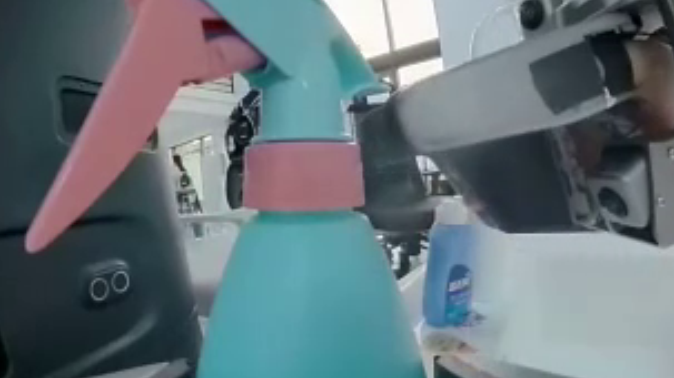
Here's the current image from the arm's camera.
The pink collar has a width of 1.7 centimetres.
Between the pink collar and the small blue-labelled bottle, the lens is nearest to the pink collar.
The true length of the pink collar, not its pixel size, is 3.0 centimetres.
